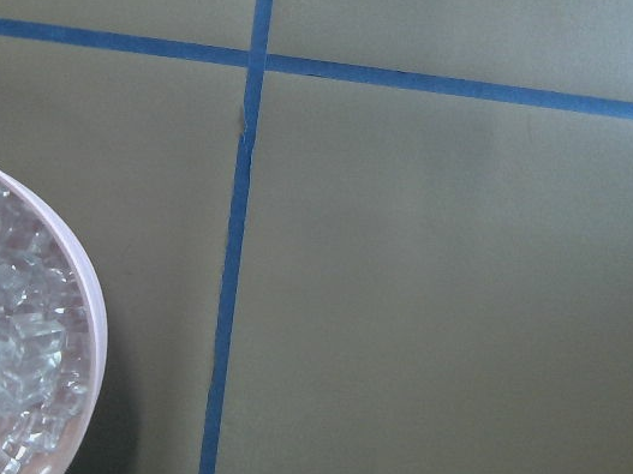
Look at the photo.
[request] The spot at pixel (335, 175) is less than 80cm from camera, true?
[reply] yes
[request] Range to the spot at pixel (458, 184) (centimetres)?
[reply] 35.0cm or so.
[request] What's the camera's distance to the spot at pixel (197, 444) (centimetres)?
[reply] It's 34.9cm away.
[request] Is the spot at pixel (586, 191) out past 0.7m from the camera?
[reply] no
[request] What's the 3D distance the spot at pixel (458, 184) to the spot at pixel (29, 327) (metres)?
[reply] 0.259m
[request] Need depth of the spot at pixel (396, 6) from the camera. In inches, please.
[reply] Roughly 13.5in.
